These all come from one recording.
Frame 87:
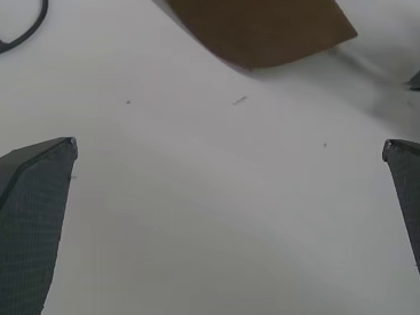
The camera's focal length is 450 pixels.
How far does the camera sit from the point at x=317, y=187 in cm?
~27.3cm
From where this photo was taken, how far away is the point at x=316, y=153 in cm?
~28.9cm
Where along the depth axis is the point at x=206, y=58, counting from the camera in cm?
~30.9cm
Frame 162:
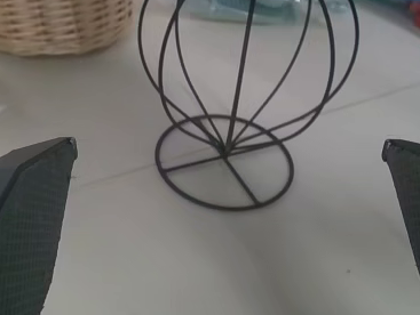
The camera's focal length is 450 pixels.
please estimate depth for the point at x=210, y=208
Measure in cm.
~35.0cm
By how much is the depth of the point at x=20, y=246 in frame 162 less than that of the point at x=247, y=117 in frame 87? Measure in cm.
21.7cm
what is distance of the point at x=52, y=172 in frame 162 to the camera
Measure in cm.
~8.8cm
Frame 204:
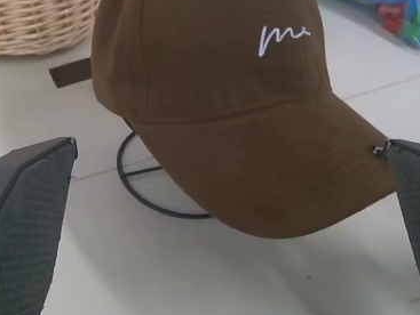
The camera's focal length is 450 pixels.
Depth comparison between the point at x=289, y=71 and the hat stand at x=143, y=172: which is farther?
The hat stand at x=143, y=172
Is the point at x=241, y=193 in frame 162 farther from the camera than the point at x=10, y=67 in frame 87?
Yes
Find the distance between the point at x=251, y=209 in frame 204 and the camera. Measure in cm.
~23.8cm
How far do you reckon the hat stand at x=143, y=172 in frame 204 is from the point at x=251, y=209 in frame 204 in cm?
~15.2cm
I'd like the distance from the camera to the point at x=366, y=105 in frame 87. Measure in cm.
~32.9cm
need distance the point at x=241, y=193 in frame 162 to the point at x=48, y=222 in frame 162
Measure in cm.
~28.7cm
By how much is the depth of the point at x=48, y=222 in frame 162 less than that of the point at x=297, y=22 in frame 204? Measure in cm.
17.6cm
